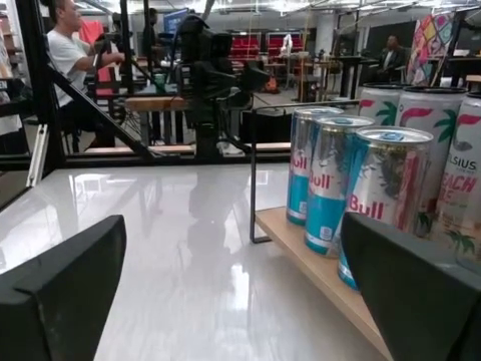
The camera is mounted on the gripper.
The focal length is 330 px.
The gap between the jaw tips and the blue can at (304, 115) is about 26.5 centimetres.
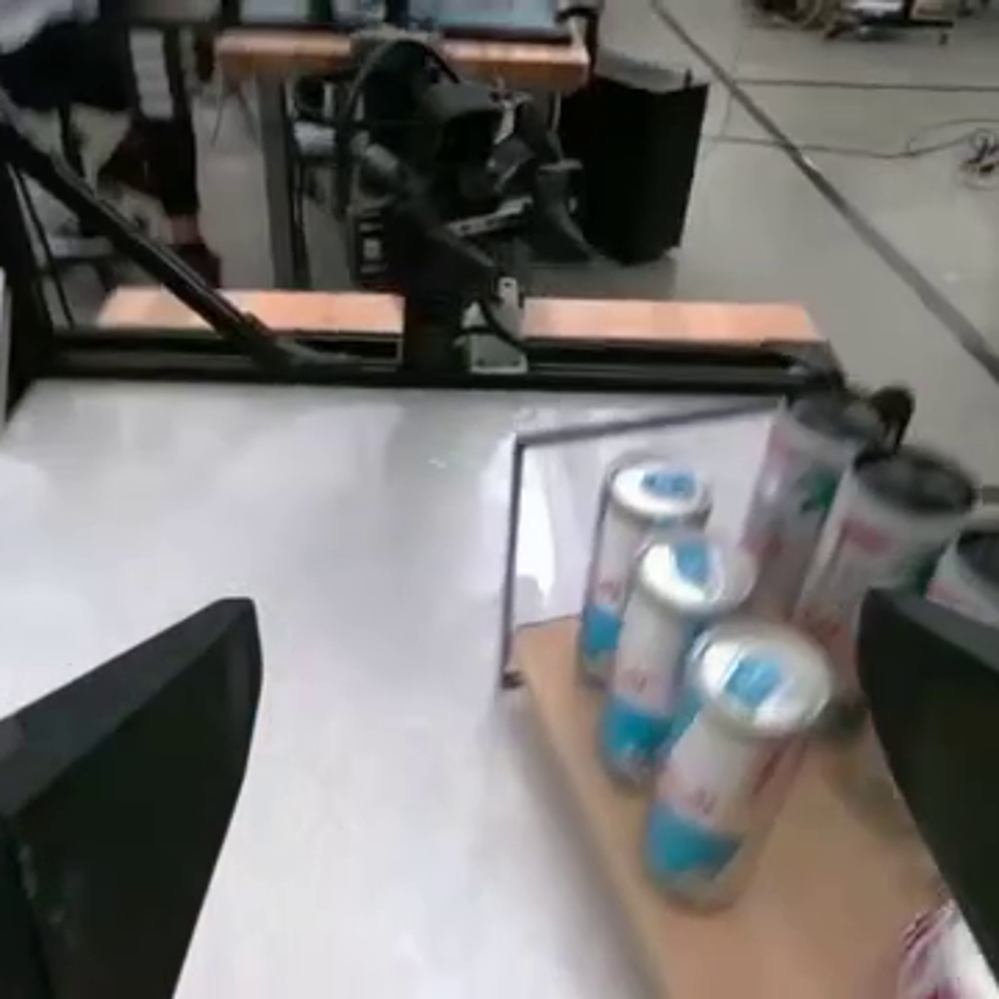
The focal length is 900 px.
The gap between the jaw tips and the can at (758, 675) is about 25.7 centimetres.
